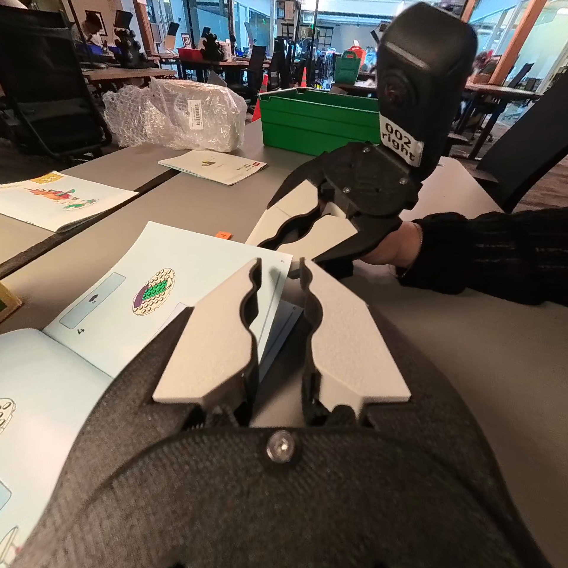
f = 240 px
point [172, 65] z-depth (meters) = 4.9
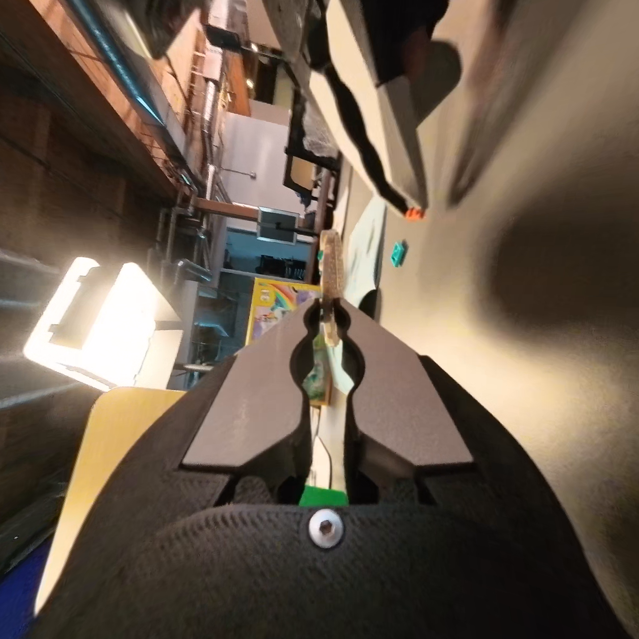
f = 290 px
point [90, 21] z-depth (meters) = 2.6
